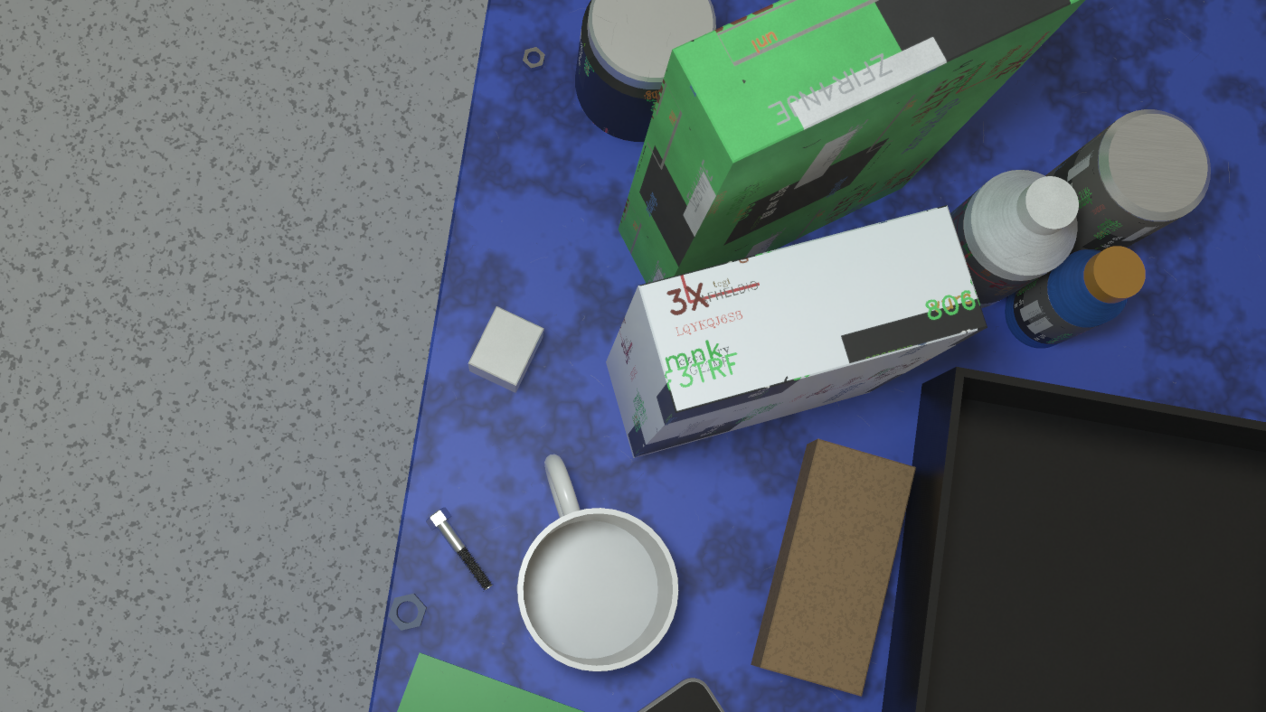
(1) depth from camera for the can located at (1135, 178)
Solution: 740 mm.
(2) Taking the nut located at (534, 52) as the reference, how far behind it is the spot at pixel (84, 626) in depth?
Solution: 508 mm farther.
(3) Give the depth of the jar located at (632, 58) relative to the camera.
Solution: The camera is 748 mm from the jar located at (632, 58).
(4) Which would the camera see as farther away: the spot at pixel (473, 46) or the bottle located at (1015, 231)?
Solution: The spot at pixel (473, 46) is more distant.
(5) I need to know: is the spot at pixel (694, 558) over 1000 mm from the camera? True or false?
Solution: False.
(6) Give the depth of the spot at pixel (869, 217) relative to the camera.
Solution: Around 851 mm.
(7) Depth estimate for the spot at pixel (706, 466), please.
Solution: 813 mm.
